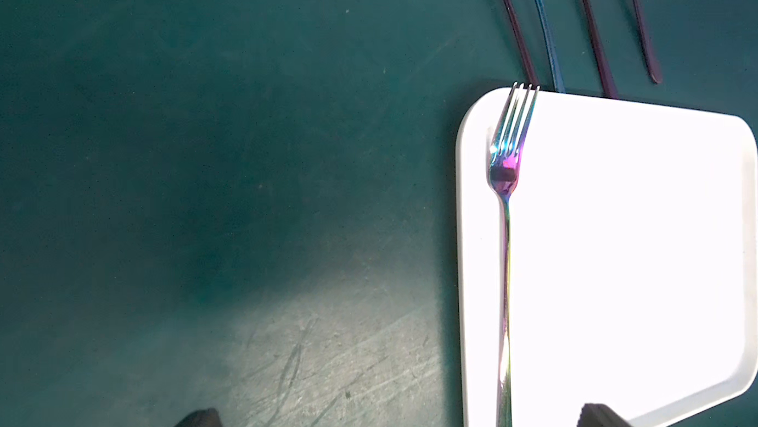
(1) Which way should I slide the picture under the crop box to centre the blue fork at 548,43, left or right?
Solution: left
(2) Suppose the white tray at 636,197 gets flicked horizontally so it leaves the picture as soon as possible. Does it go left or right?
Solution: right
